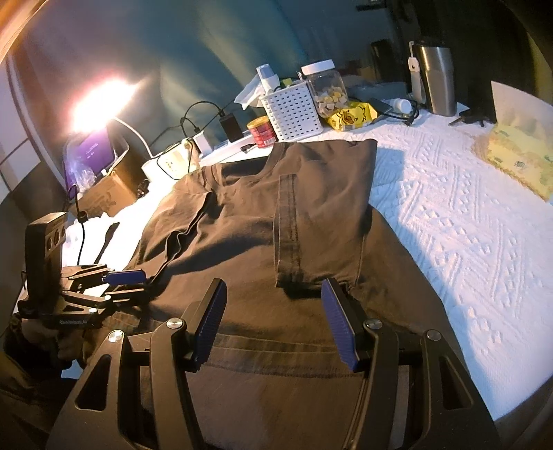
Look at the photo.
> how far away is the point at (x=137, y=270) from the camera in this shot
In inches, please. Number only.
9.2
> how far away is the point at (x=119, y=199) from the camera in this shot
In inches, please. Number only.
20.8
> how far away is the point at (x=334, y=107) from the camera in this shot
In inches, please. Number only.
14.0
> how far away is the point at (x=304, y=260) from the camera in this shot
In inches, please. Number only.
7.8
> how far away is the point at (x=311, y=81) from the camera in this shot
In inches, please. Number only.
12.9
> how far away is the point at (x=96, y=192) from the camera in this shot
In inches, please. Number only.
19.0
